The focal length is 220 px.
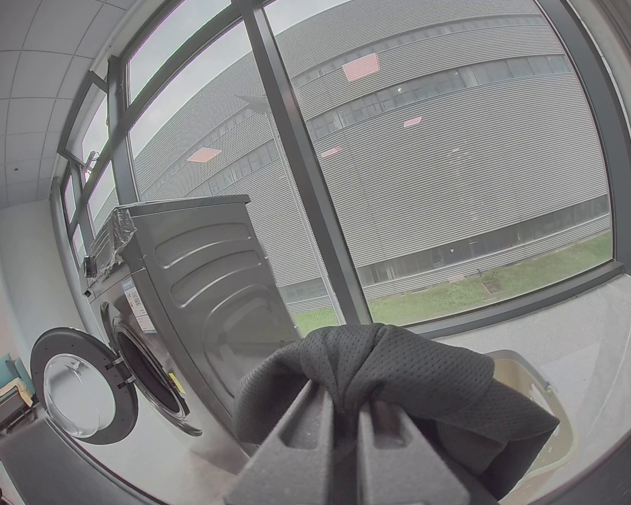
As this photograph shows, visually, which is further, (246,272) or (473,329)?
(473,329)

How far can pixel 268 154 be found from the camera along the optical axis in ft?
3.17

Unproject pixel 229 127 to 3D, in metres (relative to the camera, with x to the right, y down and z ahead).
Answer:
(-0.457, -0.638, 0.999)

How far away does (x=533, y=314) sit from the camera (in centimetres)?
67.3

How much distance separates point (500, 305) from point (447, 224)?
0.49 m

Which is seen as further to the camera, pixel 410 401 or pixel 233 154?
pixel 233 154

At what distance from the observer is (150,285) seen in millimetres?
345

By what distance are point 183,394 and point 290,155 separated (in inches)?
33.14

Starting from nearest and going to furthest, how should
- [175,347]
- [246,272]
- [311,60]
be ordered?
[175,347] → [246,272] → [311,60]

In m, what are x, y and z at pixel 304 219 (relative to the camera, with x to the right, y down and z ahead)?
(-0.051, -0.148, 0.978)

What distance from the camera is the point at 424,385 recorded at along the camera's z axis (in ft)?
0.20

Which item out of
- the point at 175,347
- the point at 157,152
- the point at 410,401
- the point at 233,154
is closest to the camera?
the point at 410,401

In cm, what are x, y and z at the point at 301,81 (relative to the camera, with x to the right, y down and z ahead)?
(-8.5, -79.4, 85.2)

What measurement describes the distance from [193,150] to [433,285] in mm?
1478

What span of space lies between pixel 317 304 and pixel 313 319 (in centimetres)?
10.0

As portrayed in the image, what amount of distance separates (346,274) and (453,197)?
56.3 centimetres

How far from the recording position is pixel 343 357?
0.252ft

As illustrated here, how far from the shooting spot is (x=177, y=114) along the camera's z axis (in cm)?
109.0

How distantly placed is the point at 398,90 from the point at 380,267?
79.0 cm

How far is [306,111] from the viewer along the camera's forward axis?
88.6cm

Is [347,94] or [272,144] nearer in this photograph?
[347,94]

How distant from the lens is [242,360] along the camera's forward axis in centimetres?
47.8

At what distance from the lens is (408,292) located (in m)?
0.95
